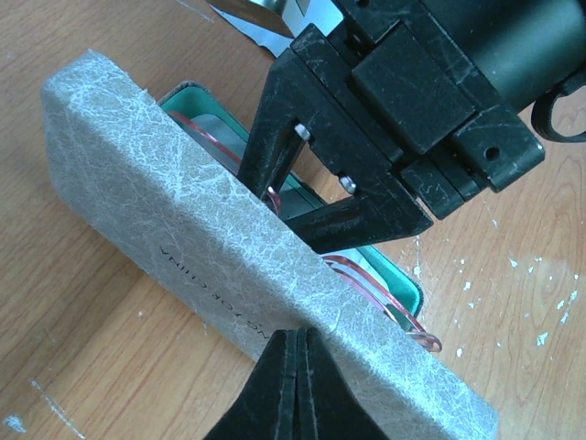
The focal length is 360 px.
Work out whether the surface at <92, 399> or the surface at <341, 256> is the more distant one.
My answer is the surface at <341, 256>.
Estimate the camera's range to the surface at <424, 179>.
That's 10.0 cm.
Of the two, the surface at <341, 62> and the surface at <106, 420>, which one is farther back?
The surface at <106, 420> sits farther back.
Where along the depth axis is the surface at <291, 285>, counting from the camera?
8.9 cm or so.
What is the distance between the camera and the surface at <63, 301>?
The camera is 14.1 cm from the surface at <63, 301>.
